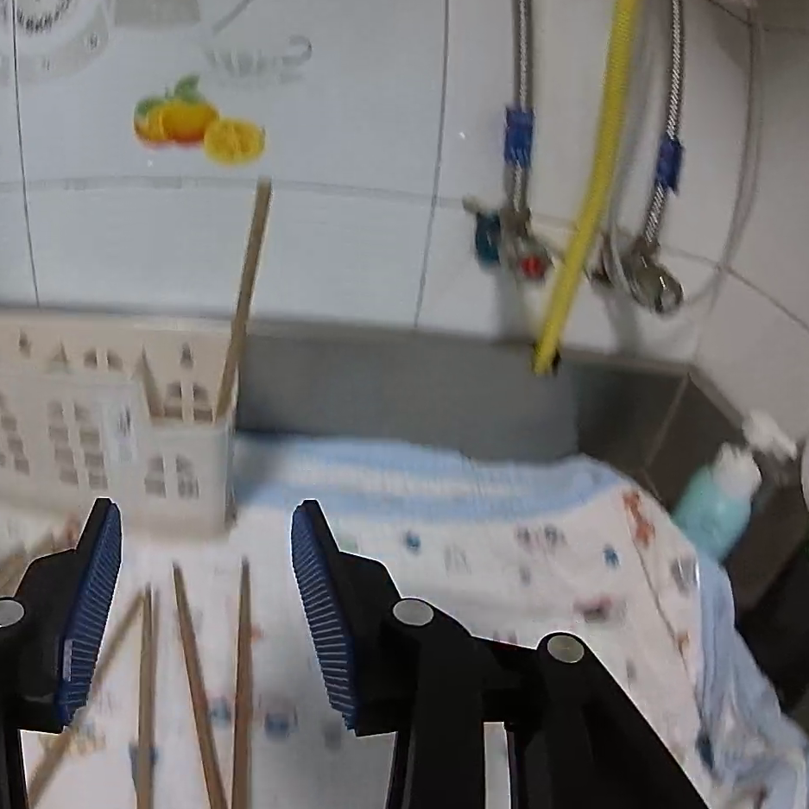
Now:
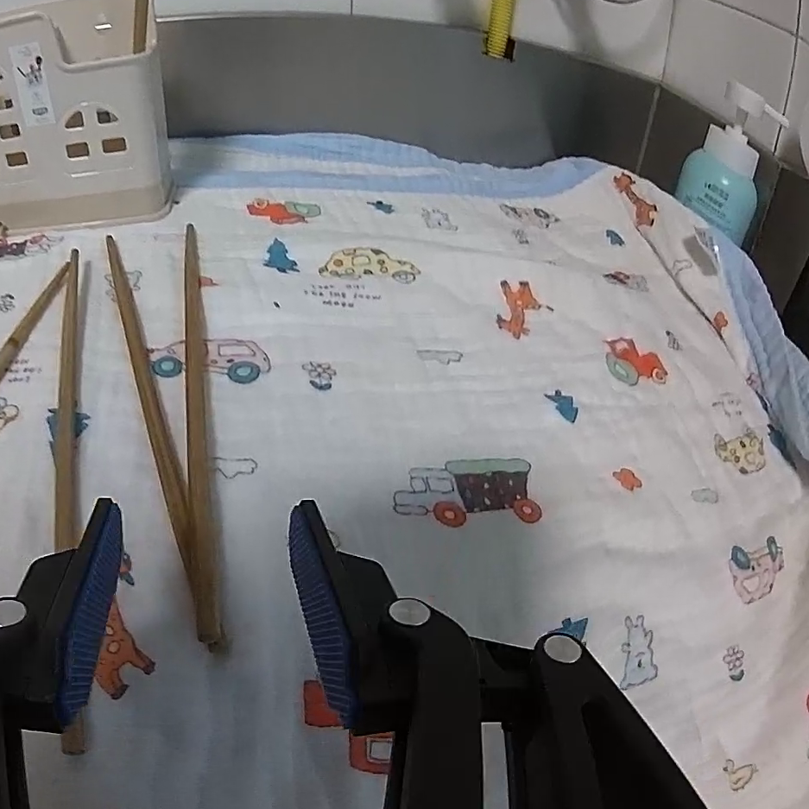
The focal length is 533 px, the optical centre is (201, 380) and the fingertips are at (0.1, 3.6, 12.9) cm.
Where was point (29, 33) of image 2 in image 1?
[121, 390]
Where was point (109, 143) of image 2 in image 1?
[184, 485]
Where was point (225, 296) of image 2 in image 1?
[269, 645]
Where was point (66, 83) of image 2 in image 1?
[151, 436]
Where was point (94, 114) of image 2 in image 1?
[173, 460]
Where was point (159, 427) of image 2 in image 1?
[212, 769]
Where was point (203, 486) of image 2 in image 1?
out of view
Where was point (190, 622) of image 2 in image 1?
out of view
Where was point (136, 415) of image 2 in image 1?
[195, 756]
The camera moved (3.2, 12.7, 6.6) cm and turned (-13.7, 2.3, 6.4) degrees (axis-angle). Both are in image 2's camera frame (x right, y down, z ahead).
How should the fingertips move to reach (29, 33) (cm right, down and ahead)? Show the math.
Same point in image 1: (121, 390)
Lens distortion: too large to triangulate
Estimated depth ≈ 23.1 cm
Right of the camera ≈ -9.3 cm
Down from the camera ≈ -18.7 cm
Offset = (right, down, depth) - fingertips = (-9.3, -18.7, 23.1) - (0.1, 3.6, 12.9) = (-9.4, -22.3, 10.2) cm
Between the fingers? no
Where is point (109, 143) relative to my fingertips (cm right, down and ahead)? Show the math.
Same point in image 1: (184, 485)
Lens distortion: too large to triangulate
Estimated depth ≈ 28.8 cm
Right of the camera ≈ -5.4 cm
Down from the camera ≈ -14.0 cm
Offset = (right, down, depth) - fingertips = (-5.4, -14.0, 28.8) - (0.1, 3.6, 12.9) = (-5.5, -17.6, 15.9) cm
Between the fingers? no
